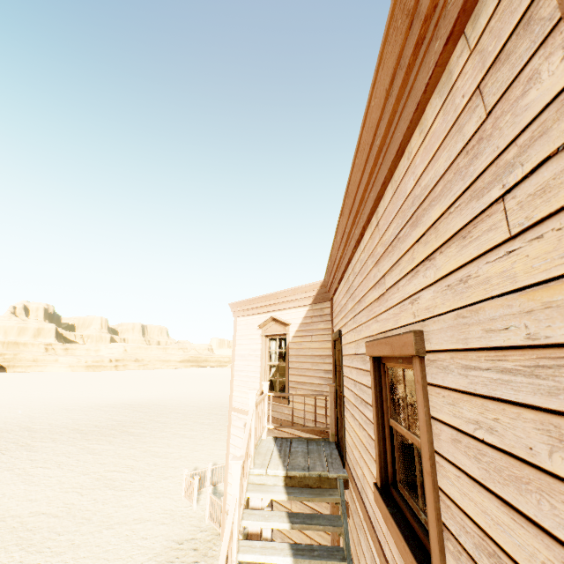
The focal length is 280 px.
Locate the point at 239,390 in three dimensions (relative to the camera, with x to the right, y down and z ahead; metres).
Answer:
(-1.37, 3.48, 9.02)

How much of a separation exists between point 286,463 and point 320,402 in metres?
2.07

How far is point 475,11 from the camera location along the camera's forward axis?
3.55ft

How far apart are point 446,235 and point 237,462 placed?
3.58 meters

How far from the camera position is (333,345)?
20.8 ft

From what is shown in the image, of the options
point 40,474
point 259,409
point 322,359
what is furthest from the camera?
point 40,474

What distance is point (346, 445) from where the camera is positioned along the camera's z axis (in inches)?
175

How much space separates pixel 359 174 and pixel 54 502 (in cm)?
1489

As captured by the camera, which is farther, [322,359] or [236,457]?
[322,359]

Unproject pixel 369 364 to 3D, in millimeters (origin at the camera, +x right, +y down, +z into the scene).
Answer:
(890, 837, 2863)

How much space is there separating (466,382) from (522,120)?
944 mm

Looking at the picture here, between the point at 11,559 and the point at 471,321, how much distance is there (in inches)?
488

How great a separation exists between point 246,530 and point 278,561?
969 mm

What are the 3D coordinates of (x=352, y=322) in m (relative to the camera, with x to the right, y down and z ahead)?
(0.97, 0.55, 3.85)

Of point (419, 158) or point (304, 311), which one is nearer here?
point (419, 158)

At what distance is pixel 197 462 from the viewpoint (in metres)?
14.4

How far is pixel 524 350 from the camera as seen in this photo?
2.77ft

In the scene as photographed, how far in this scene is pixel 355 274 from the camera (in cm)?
364

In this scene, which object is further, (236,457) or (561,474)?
(236,457)

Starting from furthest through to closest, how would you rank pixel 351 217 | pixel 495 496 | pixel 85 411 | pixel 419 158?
1. pixel 85 411
2. pixel 351 217
3. pixel 419 158
4. pixel 495 496

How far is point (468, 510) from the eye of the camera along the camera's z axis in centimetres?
114

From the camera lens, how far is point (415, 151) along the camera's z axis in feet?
5.47

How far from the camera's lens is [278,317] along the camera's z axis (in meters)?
8.03
